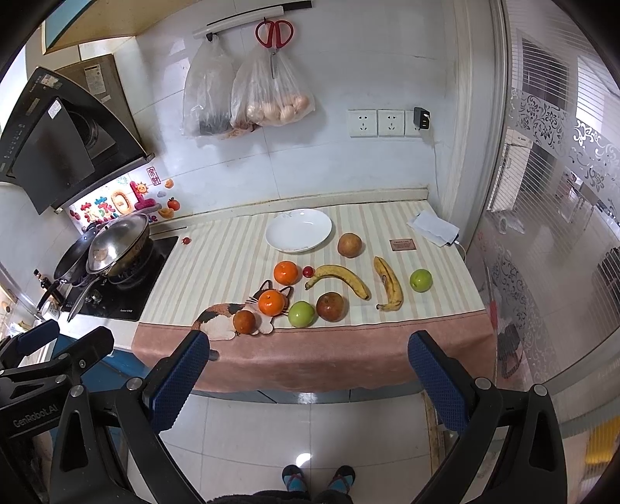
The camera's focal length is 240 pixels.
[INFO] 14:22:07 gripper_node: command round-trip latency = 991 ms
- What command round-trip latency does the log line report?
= 991 ms
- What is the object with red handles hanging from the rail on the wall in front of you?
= It is a pair of scissors.
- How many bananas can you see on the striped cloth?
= There are two bananas.
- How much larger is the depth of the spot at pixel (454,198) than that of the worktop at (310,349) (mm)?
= 151
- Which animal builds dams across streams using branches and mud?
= The beaver builds dams from branches and mud.
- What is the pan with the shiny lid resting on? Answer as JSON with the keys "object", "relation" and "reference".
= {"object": "pan with shiny lid", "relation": "on", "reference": "stove"}
